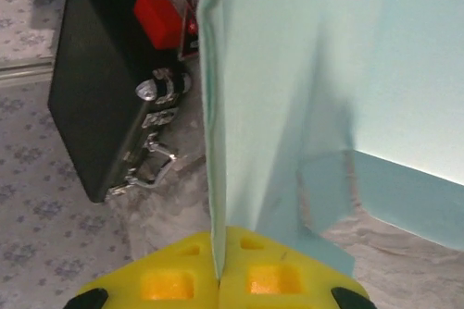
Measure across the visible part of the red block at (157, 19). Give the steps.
True size ≈ 4.0 cm
Edges: (143, 28), (175, 9)
Size in the image = √((175 − 143)² + (28 − 9)²) = 37 px
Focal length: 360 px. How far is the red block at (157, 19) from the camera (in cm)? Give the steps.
Depth = focal length × true size / size in the image = 360 × 4.0 / 37 = 38.9 cm
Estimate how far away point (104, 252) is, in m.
0.679
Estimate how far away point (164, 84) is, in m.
0.367
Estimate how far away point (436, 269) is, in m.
0.240
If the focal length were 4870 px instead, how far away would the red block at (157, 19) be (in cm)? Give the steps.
Depth = focal length × true size / size in the image = 4870 × 4.0 / 37 = 526.5 cm
